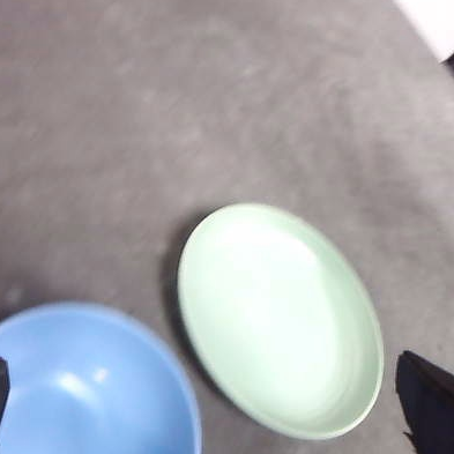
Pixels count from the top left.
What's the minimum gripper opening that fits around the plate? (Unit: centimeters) About 19.9 centimetres.
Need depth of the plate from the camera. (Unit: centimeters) About 44.0 centimetres.
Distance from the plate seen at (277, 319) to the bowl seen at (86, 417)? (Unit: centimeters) About 18.3 centimetres.
